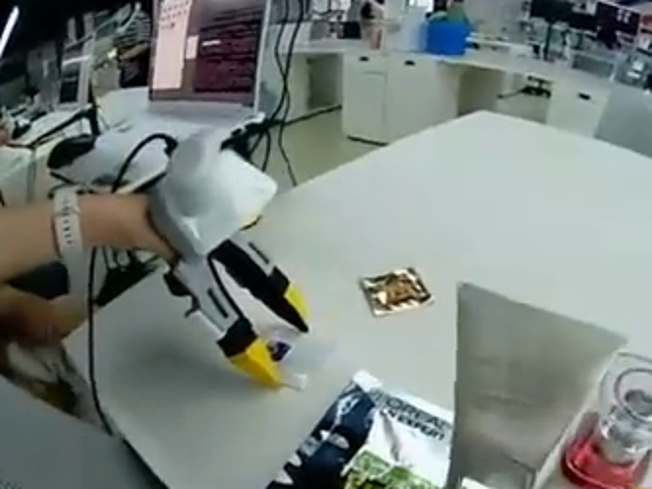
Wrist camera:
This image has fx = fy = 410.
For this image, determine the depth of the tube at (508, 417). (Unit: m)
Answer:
0.135 metres
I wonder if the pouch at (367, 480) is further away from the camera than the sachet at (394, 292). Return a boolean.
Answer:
False
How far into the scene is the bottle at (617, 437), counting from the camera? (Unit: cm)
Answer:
10.9 centimetres
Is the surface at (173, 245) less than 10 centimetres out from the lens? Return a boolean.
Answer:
False
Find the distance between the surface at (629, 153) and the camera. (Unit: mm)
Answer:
839 millimetres
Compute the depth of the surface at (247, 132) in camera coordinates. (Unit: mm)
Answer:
578 millimetres
